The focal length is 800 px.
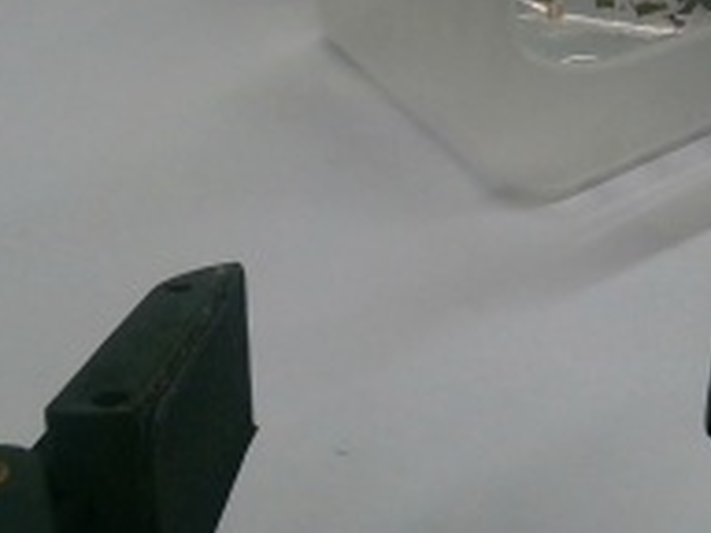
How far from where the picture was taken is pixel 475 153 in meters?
0.24

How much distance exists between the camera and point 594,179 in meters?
0.24

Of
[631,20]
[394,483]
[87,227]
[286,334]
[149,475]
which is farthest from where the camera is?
[631,20]

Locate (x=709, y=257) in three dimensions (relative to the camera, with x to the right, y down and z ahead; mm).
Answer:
(100, -3, 220)

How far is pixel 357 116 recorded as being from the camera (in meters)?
0.27

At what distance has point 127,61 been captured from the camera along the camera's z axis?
0.956ft

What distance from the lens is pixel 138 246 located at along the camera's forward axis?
0.22 m

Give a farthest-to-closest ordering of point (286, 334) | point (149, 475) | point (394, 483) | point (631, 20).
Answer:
point (631, 20) > point (286, 334) > point (394, 483) > point (149, 475)

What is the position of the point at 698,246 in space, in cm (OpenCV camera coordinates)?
(9.8, -0.6, 22.4)

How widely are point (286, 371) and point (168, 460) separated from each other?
0.392 ft

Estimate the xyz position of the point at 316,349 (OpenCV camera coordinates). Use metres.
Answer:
(-0.009, 0.020, 0.198)

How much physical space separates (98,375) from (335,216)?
160 millimetres

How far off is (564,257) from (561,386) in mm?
45

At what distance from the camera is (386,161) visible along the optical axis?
251 millimetres

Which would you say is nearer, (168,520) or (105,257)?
(168,520)

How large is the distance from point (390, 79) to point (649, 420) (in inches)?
5.46

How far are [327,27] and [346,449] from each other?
17.2 centimetres

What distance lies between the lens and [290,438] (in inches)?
7.07

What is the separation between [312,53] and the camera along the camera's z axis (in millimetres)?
295

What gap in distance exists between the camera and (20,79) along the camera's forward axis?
281 mm

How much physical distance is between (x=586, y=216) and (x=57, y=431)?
0.19 metres

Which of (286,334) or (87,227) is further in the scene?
(87,227)
